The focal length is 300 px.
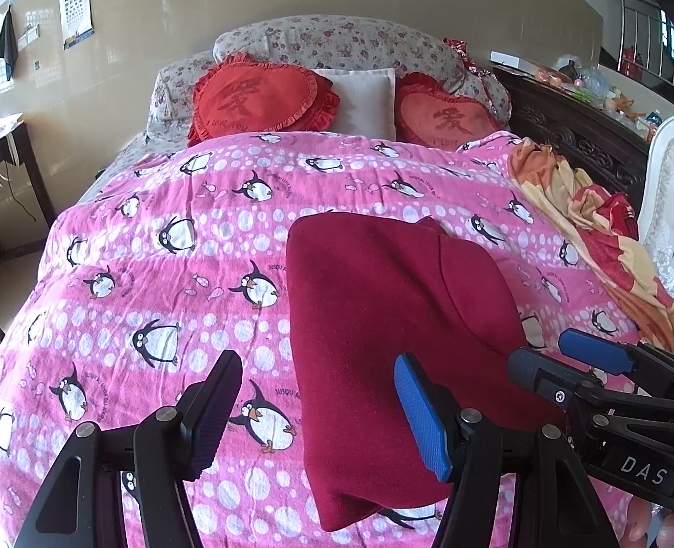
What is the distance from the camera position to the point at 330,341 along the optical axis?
0.187 m

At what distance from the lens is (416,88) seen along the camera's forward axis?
0.839 m

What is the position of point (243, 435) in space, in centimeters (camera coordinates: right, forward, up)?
(-7.1, 19.5, -12.4)

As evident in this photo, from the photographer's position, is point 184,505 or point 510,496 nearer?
point 184,505

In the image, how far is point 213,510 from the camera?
0.148 meters

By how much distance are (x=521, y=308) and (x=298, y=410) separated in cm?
26.0

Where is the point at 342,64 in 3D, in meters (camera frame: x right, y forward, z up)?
(0.032, 0.786, 0.683)

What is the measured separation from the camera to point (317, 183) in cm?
35.9

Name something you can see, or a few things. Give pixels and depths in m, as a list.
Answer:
- pink penguin bedspread [169,280]: 0.290 m
- folded dark red garment [389,338]: 0.191 m
- heart-shaped cushions [264,98]: 0.648 m

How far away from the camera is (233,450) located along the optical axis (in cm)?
18.4

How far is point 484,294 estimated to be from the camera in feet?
0.721

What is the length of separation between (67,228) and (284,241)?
0.362 meters

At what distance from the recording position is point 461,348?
0.622 ft

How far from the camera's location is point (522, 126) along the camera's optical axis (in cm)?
104.3

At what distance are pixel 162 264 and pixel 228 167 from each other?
16.1 centimetres

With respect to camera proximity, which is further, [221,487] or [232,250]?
[232,250]

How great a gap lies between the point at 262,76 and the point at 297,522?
2.901 feet

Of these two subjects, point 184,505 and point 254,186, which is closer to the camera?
point 184,505
